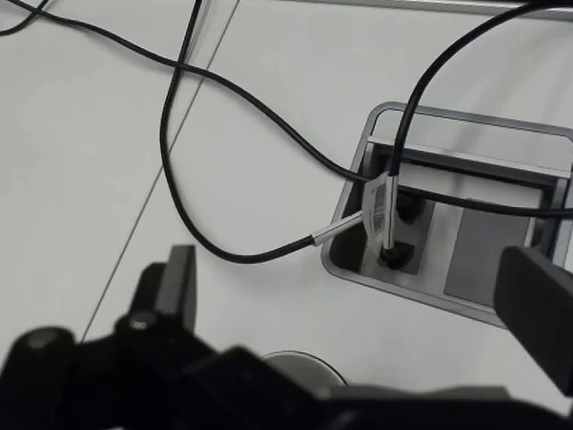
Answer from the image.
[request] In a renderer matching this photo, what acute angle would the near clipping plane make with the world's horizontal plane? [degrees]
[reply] 25 degrees
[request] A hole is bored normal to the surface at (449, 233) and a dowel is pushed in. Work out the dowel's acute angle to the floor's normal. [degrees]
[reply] 2 degrees
